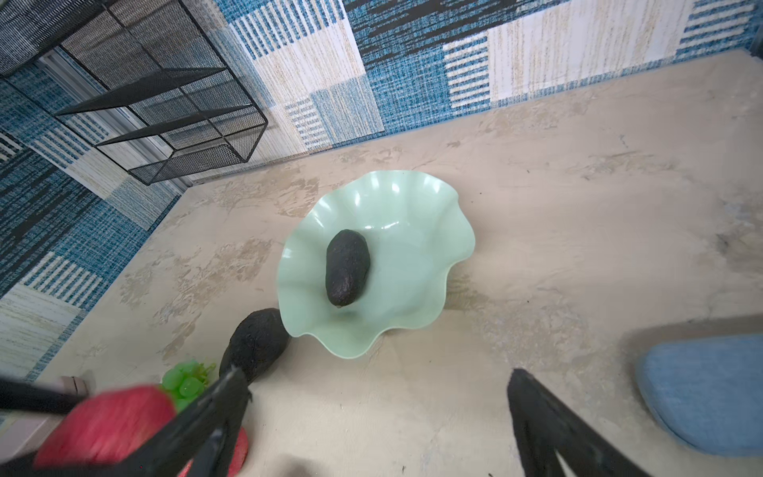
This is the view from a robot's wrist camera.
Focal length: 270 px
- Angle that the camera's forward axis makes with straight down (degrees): 44
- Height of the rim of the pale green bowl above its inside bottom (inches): 2
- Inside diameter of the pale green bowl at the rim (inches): 8
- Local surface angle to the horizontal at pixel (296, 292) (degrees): 36
